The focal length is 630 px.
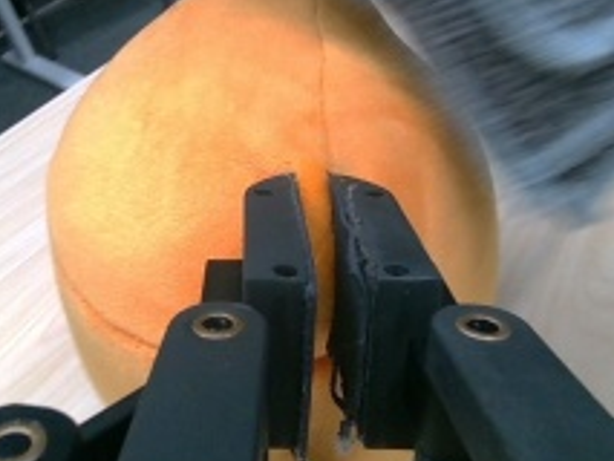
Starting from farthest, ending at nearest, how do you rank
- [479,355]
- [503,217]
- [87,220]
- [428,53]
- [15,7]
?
[15,7], [503,217], [428,53], [87,220], [479,355]

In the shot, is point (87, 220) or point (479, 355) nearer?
point (479, 355)

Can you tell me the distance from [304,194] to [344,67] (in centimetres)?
4.2

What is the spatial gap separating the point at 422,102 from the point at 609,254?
143 millimetres

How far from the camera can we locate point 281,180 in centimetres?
9.9

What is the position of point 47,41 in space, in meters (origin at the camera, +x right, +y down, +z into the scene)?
(-0.886, -0.644, 2.044)

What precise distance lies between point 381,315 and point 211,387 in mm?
25

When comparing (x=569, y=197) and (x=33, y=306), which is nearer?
(x=569, y=197)

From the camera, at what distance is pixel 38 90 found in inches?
71.13

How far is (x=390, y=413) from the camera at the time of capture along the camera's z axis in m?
0.08

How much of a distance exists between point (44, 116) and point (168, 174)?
0.33 meters

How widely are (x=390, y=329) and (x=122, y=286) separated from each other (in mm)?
46

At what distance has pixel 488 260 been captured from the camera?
147 millimetres

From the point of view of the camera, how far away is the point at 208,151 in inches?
4.03

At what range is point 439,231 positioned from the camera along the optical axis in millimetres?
124

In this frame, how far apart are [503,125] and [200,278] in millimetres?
68

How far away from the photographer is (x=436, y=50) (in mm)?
124

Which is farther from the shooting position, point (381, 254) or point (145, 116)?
point (145, 116)

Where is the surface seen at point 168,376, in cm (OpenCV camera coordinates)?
(-1.4, 1.4, 6.1)

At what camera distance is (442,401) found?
6.8 cm

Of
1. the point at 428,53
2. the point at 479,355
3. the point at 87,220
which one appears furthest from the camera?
the point at 428,53

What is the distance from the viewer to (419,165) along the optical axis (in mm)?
127

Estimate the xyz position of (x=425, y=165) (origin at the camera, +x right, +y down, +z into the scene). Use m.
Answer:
(0.024, -0.013, 0.128)
